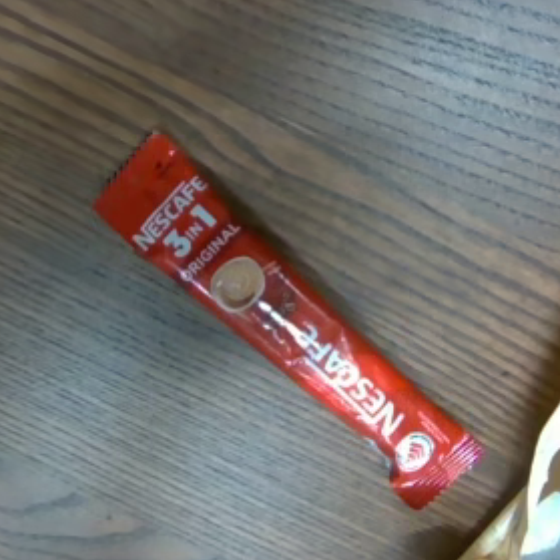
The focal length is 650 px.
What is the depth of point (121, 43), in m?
0.204
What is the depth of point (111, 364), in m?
0.236
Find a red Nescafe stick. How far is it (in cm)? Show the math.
Pixel: (161, 205)
Edges: (123, 166), (446, 484)
Span in the image = √((446 − 123)² + (484 − 166)²) = 453 px
Actual span ≈ 15.5 cm
Distance from the camera = focal length × actual span / span in the image = 650 × 15.5 / 453 = 22.2 cm
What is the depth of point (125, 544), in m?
0.258
